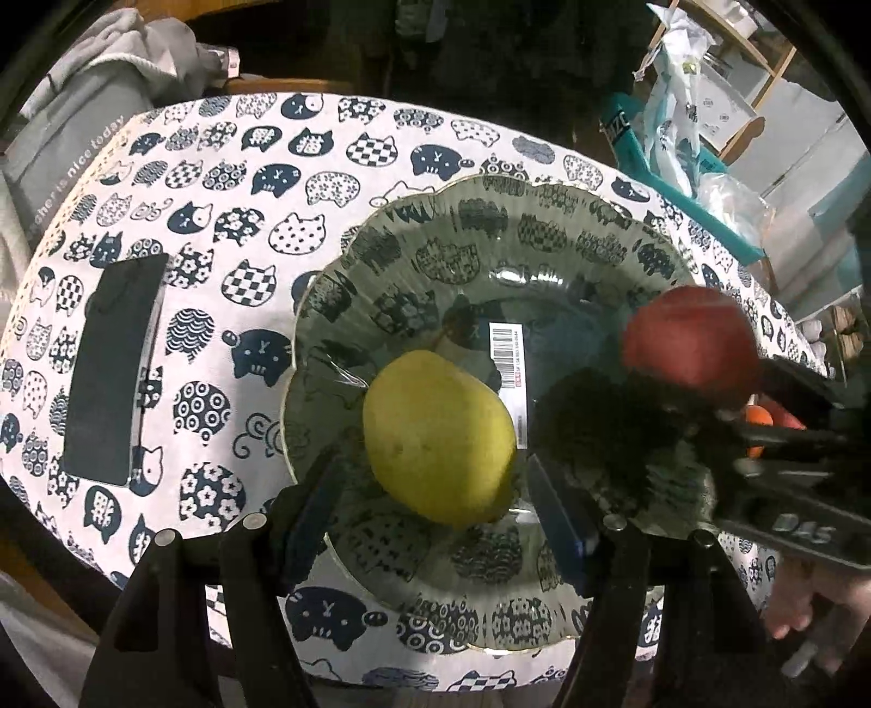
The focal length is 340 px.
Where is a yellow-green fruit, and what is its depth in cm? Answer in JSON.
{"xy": [439, 441], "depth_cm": 11.4}
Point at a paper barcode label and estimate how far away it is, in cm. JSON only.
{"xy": [505, 354], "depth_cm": 19.0}
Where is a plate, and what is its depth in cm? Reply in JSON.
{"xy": [545, 229], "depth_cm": 21.4}
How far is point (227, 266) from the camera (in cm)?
18.6
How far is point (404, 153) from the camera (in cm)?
22.1
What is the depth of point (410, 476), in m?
0.11
